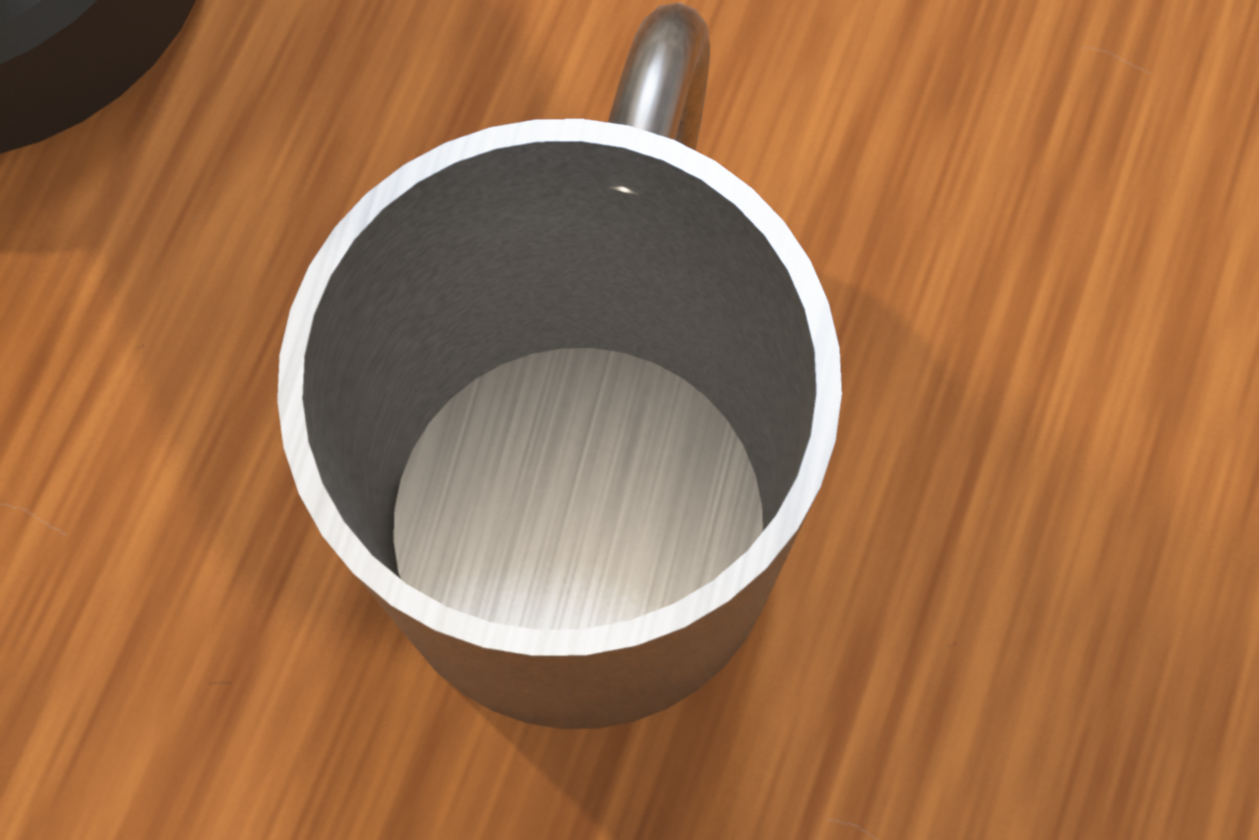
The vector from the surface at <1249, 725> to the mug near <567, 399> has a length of 12.9 cm.
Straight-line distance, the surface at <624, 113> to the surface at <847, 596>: 10.1 cm.
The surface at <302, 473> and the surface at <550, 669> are 3.9 cm apart.
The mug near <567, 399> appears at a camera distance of 28.8 cm.
